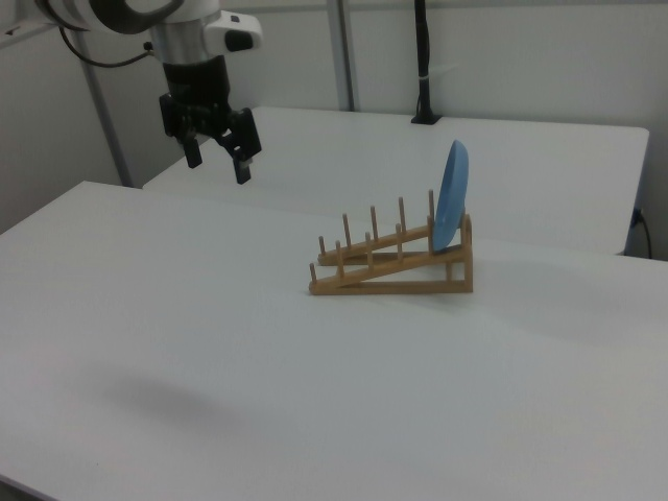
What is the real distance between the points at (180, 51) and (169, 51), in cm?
1.3
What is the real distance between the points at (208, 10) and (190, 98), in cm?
10.5
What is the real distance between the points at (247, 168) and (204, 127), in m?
0.076
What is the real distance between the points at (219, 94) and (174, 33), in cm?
9.1
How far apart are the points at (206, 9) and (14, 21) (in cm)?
20.0
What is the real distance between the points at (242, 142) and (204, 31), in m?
0.137
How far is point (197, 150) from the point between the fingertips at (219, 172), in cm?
4.8
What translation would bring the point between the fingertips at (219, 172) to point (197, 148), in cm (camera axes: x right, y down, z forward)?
-3.3, -3.5, 1.3
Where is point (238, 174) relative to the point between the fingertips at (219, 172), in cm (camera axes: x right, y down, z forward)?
3.2, 0.8, -4.0
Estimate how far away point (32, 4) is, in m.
0.667
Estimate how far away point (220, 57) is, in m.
0.776
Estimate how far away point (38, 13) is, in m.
0.675
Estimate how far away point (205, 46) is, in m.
0.731
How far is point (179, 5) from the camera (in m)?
0.687
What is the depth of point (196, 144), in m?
0.880
